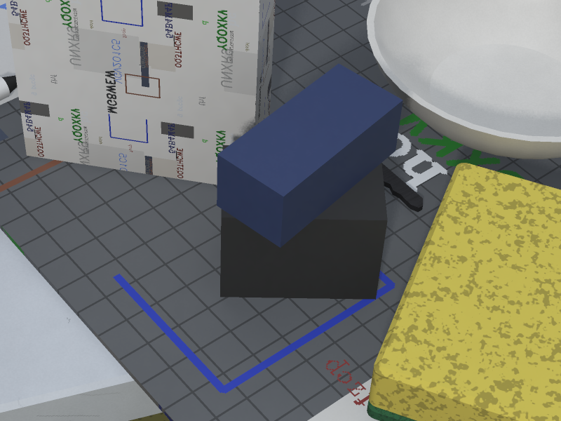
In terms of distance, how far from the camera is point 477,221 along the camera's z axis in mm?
475

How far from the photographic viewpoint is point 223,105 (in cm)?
48.9

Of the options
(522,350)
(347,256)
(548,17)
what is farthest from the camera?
(548,17)

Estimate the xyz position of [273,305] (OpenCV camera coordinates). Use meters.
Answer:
(-0.003, 0.035, 0.479)

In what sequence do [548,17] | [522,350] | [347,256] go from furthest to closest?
1. [548,17]
2. [347,256]
3. [522,350]

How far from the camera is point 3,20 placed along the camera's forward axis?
1.929 feet

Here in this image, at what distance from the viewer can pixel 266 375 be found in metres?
0.457

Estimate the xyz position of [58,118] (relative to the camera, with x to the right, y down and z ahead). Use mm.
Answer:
(-87, -36, 509)

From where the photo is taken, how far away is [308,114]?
452 mm

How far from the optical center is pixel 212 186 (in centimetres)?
52.0

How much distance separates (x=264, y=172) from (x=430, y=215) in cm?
10.7

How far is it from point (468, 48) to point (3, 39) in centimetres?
20.7

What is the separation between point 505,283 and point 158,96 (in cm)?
14.7

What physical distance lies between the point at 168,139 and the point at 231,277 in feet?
0.221

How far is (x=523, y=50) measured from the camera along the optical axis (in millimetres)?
582

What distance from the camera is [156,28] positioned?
0.468 m

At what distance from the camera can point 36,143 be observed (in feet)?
1.710

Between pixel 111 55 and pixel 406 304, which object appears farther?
pixel 111 55

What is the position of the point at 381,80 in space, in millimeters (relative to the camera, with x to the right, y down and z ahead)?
(44, -57, 570)

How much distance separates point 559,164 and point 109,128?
18.5 centimetres

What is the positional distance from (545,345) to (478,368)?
0.085ft

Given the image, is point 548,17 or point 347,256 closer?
point 347,256
